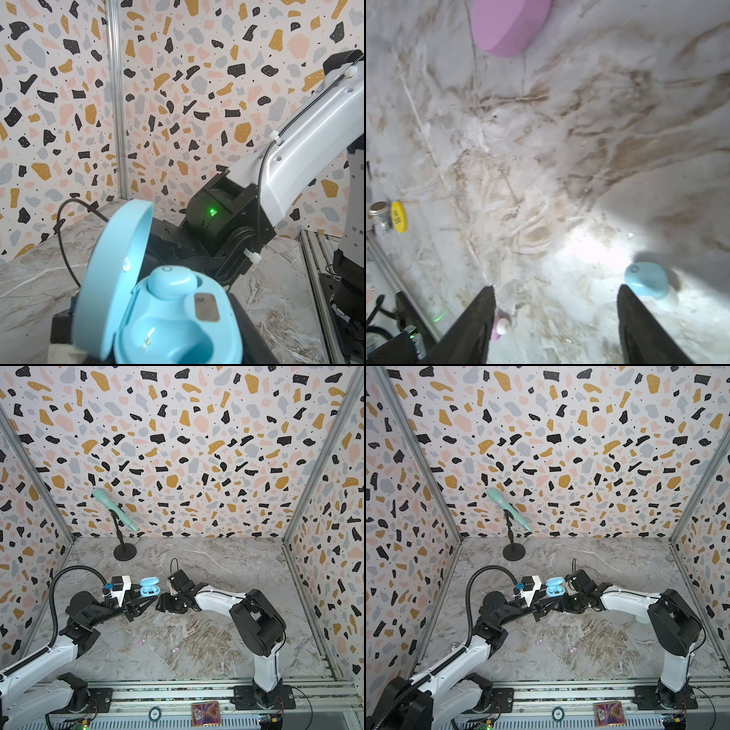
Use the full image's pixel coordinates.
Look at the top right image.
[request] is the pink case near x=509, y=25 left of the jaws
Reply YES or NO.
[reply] YES
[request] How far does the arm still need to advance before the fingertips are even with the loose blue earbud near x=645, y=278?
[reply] About 1.4 centimetres
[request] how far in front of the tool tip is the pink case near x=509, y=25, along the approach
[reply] About 8.6 centimetres
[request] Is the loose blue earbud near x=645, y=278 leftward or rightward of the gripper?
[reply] Right
